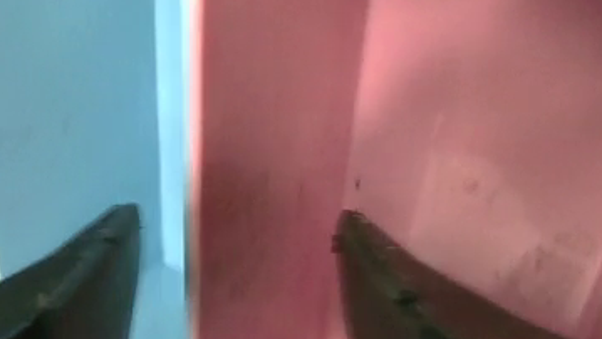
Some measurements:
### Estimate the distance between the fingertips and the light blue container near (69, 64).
about 2.6 inches

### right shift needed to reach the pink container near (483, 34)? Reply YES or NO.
YES

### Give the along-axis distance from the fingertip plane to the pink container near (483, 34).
about 1.3 inches

